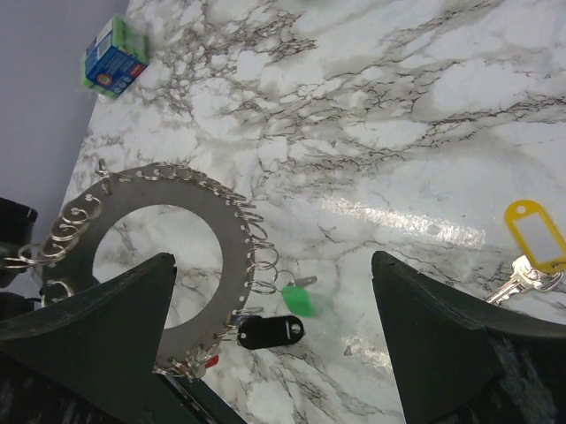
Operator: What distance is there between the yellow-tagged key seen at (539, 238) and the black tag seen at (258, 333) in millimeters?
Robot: The straight-line distance between the yellow-tagged key seen at (539, 238) and the black tag seen at (258, 333) is 194 mm.
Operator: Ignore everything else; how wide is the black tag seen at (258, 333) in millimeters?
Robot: The breadth of the black tag seen at (258, 333) is about 20 mm.
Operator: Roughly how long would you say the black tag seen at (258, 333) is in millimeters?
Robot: Physically, the black tag seen at (258, 333) is about 48 mm in length.
